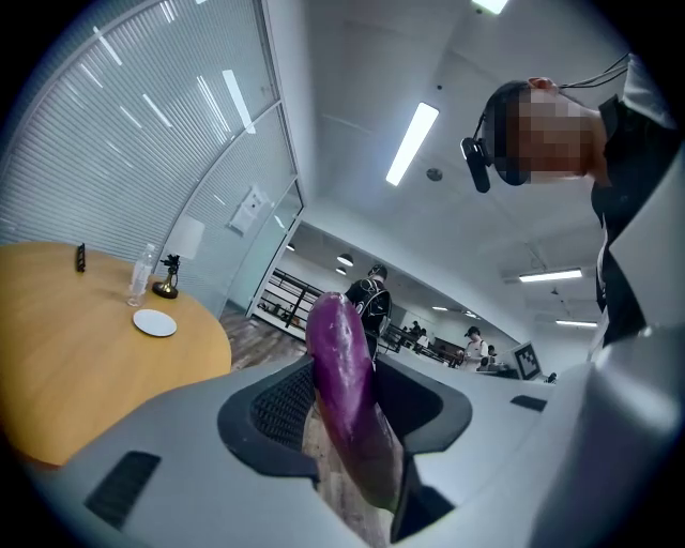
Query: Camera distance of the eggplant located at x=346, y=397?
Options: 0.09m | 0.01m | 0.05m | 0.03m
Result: 0.09m
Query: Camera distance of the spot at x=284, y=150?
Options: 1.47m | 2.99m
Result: 1.47m
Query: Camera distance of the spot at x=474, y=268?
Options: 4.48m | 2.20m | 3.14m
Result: 3.14m
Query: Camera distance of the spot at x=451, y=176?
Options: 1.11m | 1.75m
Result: 1.75m
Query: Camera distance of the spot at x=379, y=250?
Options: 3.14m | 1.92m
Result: 3.14m
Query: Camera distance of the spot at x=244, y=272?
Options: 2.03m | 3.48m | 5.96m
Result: 2.03m
